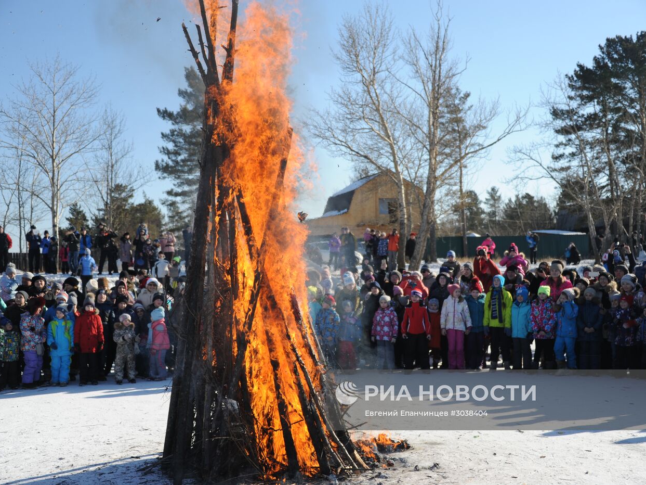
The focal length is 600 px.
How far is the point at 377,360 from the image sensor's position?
1108 centimetres

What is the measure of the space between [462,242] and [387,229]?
19.9 ft

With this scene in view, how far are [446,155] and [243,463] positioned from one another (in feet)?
66.7

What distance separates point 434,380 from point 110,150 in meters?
23.9

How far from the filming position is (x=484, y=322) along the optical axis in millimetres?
10705

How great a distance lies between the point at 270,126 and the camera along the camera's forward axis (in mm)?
5835

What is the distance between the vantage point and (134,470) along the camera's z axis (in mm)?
5673

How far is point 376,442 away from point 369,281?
18.4ft

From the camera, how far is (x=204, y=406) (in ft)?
17.7

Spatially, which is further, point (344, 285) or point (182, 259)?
point (182, 259)

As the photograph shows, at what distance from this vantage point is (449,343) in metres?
10.7

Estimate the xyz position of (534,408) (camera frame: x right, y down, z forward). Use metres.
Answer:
(2.74, 2.15, 7.76)

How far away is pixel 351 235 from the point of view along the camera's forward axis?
20.9 meters

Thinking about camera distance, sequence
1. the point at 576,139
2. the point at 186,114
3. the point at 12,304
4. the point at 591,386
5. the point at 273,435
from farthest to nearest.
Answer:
the point at 576,139, the point at 186,114, the point at 12,304, the point at 591,386, the point at 273,435

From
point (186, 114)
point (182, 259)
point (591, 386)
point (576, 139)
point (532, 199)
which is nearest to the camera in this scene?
point (591, 386)

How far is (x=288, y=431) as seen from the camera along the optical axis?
5.35 metres

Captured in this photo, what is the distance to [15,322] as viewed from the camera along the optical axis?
10.4m

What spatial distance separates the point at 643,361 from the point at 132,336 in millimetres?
8475

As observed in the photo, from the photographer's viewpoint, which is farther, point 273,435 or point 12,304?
point 12,304

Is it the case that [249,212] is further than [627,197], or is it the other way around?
[627,197]

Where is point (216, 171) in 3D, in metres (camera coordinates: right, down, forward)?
(-1.00, -0.67, 5.65)

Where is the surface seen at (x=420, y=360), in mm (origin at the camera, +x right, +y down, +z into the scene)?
(1788, 2165, 11023)

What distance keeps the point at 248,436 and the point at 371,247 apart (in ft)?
55.9
